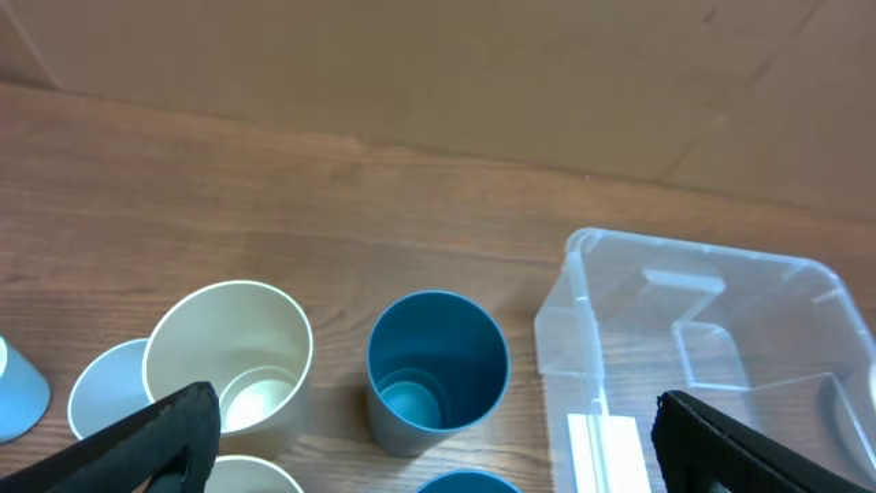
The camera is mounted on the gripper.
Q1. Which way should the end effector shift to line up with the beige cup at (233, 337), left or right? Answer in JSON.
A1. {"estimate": "left"}

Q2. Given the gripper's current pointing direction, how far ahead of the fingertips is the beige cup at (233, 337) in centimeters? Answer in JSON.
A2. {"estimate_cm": 19.1}

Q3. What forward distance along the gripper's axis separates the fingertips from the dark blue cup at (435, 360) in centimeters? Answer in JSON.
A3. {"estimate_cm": 23.7}

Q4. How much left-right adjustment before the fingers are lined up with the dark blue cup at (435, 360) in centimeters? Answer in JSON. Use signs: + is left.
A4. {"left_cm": 0.4}

